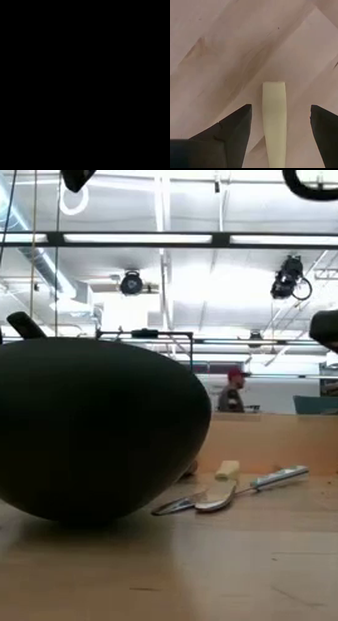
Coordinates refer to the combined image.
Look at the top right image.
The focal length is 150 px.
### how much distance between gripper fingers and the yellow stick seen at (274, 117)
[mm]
24

